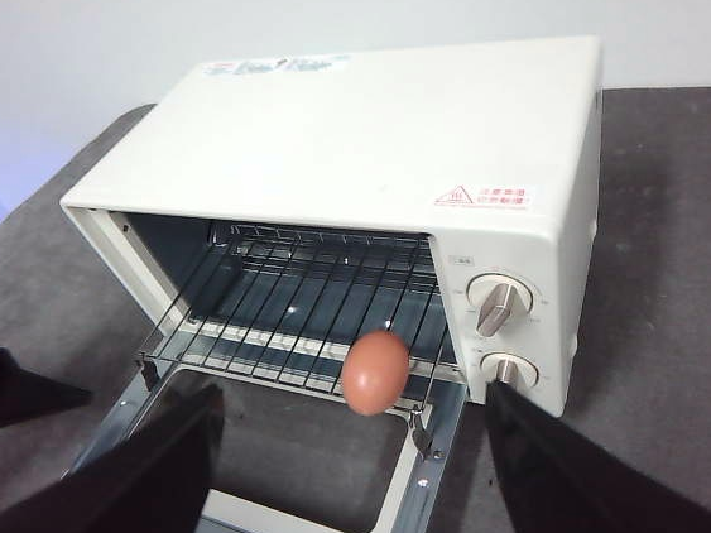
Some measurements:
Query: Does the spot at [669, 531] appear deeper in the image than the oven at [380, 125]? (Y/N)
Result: N
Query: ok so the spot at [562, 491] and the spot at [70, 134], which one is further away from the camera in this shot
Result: the spot at [70, 134]
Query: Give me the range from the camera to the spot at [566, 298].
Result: 33.4 cm
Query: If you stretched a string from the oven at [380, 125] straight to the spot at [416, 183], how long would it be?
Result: 7.4 cm
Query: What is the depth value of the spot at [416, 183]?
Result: 32.8 cm
